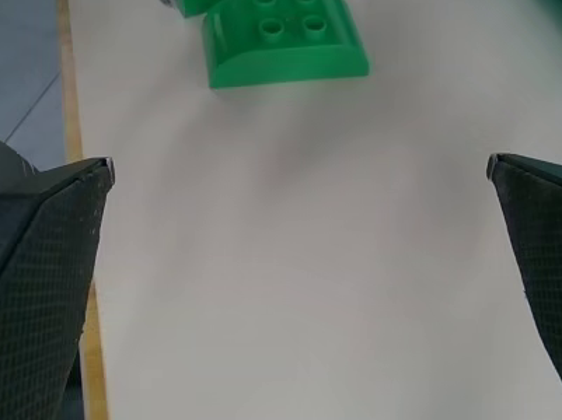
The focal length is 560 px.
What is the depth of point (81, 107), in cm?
20.5
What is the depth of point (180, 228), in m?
0.18
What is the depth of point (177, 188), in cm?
18.8
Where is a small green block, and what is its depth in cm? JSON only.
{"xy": [265, 37], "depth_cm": 20.0}
